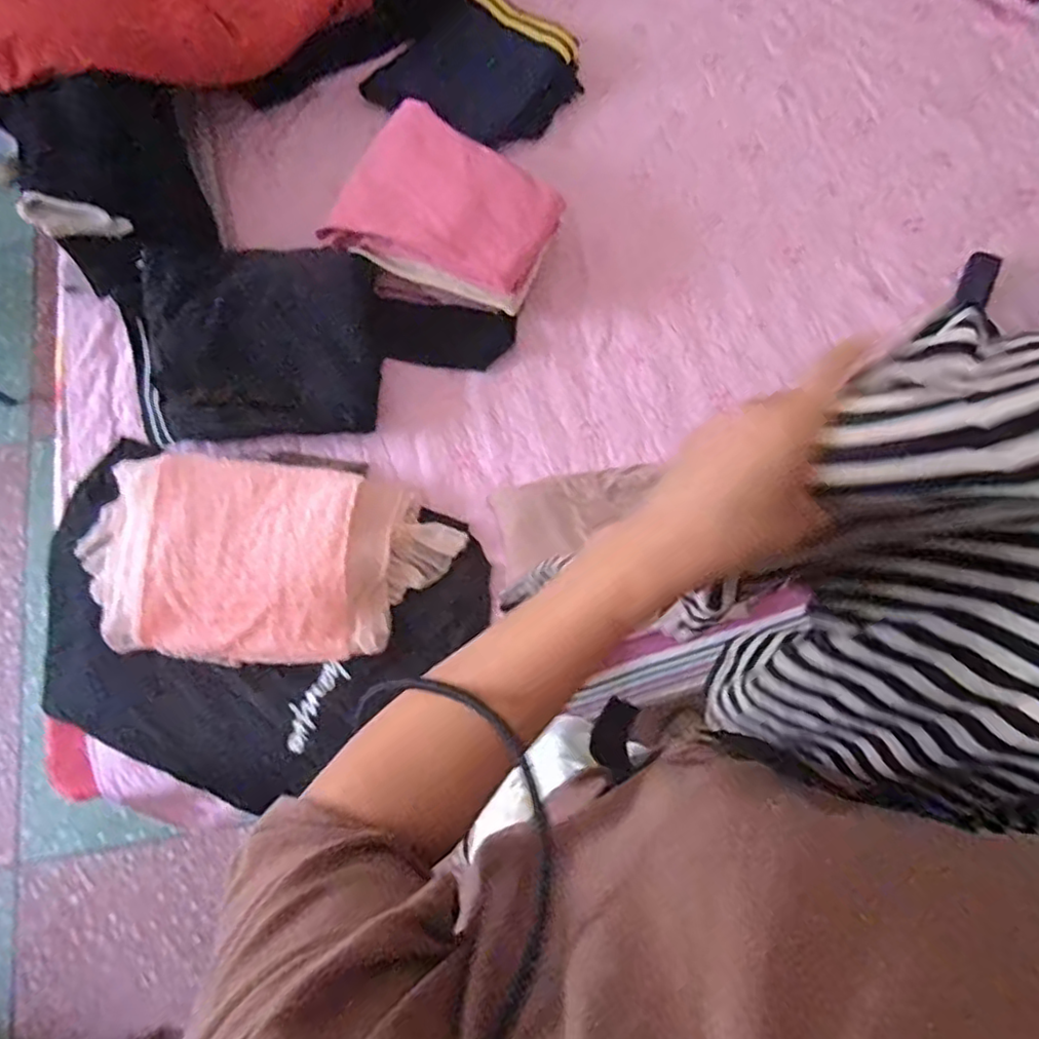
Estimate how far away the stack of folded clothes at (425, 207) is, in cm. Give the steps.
Endpoints: (352, 171), (539, 264)
Physical size ≈ 29.1 cm
Size in the image = sqrt((539 - 352)^2 + (264 - 171)^2) = 209 px
Focal length ≈ 660 px
Depth = focal length * physical size / size in the image = 660 * 29.1 / 209 = 91.9 cm
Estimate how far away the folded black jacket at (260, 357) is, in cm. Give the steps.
Endpoints: (142, 350), (382, 350)
Physical size ≈ 33.0 cm
Size in the image = 382 - 142 = 240 px
Depth = focal length * physical size / size in the image = 660 * 33.0 / 240 = 90.8 cm
